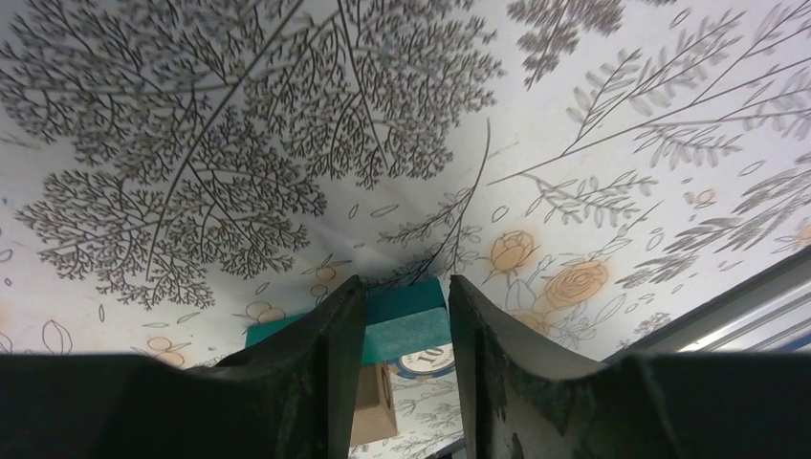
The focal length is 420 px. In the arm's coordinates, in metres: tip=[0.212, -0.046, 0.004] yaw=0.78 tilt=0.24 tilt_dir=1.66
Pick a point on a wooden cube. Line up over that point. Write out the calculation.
Wooden cube: pixel (373, 423)
Where the gripper would land: (407, 285)
Offset right in the image ≈ -0.018 m
Offset up in the image ≈ -0.058 m
Image right, in the arm's axes = (cos(yaw), sin(yaw)) = (cos(0.78), sin(0.78)) = (0.711, 0.703)
Image up, in the arm's axes = (-sin(yaw), cos(yaw)) = (-0.703, 0.711)
Move = offset right * image right + offset up * image up = -0.018 * (0.711, 0.703) + (-0.058) * (-0.703, 0.711) = (0.028, -0.054) m
New position = tip + move = (0.212, -0.046) + (0.028, -0.054) = (0.240, -0.100) m
Distance to move = sqrt(0.028^2 + (-0.054)^2) = 0.061 m
Already lined up (within 0.02 m)? 0.061 >= 0.02, so no
